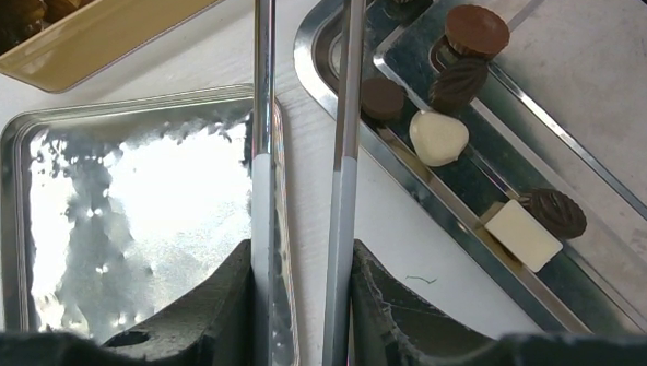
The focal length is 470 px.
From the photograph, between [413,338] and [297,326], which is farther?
[297,326]

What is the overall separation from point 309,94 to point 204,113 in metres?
0.07

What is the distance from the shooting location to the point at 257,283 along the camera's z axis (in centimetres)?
10.9

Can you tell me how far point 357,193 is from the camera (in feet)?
0.92

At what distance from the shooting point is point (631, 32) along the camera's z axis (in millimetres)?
271

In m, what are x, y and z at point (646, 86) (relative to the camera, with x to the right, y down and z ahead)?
(0.179, -0.053, 0.268)

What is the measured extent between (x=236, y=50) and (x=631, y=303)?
26.8cm

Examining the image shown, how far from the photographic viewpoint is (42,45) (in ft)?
0.82

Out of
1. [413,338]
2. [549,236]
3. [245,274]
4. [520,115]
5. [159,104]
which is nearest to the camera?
[413,338]

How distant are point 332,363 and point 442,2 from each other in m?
0.24

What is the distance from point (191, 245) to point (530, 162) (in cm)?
20.4

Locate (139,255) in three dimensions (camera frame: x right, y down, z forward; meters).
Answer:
(-0.114, 0.045, 0.287)

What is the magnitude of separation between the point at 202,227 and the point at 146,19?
12.8 centimetres

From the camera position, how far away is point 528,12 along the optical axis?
277mm

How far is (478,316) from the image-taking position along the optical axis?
0.27 metres

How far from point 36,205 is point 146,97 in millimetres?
101

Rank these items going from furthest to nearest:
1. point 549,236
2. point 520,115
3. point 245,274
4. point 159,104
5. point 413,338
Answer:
point 159,104 → point 520,115 → point 549,236 → point 245,274 → point 413,338

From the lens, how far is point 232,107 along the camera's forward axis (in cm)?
28.8

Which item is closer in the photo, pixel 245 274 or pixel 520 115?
pixel 245 274

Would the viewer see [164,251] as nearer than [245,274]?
No

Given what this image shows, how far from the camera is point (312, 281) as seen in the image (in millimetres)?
277

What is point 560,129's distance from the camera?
0.27m

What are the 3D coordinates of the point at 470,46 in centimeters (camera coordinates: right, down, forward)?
(8.0, -7.5, 26.3)
